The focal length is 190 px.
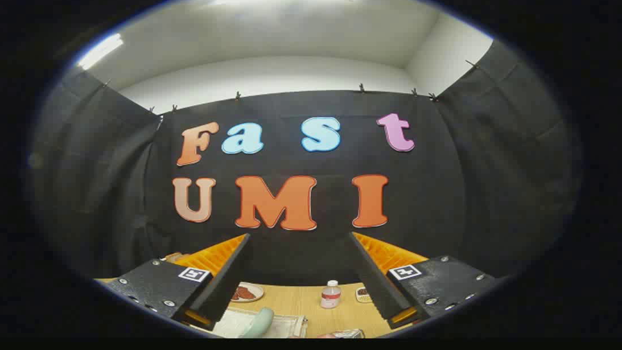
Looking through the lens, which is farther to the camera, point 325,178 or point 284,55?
point 284,55

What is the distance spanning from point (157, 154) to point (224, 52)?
1375 millimetres

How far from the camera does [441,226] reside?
30.38 inches

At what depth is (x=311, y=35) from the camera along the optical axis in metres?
1.318

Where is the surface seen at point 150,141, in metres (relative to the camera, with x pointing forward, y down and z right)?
(0.883, -0.256, -1.063)

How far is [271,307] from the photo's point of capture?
1.677 feet

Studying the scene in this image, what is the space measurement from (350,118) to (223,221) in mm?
875

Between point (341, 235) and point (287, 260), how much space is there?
269mm

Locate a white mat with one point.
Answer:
(244, 324)

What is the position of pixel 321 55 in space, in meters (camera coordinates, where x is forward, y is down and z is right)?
(1.589, -1.445, 0.142)

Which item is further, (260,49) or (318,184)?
(260,49)

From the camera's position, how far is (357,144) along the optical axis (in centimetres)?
88.8

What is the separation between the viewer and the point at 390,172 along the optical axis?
0.848 meters

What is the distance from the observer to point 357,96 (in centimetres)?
98.1

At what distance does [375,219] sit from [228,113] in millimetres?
1026

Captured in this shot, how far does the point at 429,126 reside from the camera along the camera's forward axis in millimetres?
922

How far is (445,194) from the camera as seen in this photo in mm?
816
